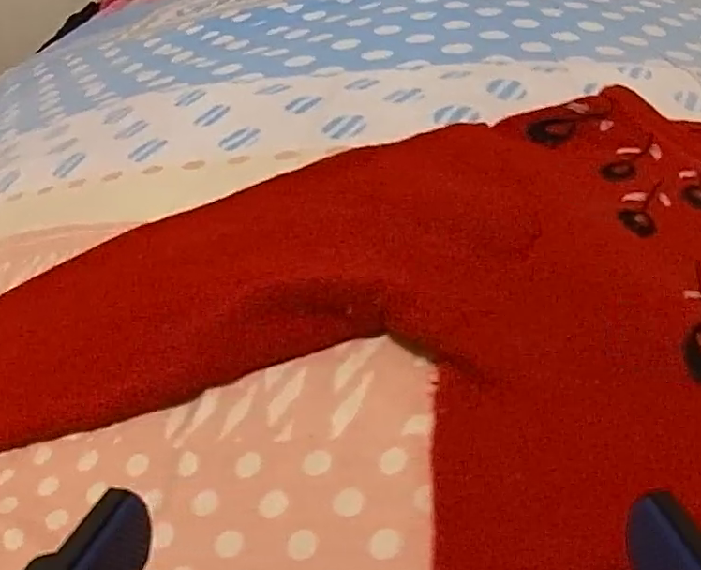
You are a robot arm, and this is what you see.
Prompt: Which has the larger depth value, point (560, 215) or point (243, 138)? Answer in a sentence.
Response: Between point (560, 215) and point (243, 138), the object deeper in the scene is point (243, 138).

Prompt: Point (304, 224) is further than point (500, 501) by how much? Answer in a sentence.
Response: Relative to point (500, 501), point (304, 224) is further back by 124 mm.

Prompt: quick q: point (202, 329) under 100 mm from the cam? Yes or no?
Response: No.

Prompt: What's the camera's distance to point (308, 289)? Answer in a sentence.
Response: In camera coordinates, point (308, 289) has a depth of 233 mm.

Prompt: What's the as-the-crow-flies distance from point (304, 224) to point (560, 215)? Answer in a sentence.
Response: A string stretched from point (304, 224) to point (560, 215) would measure 123 mm.

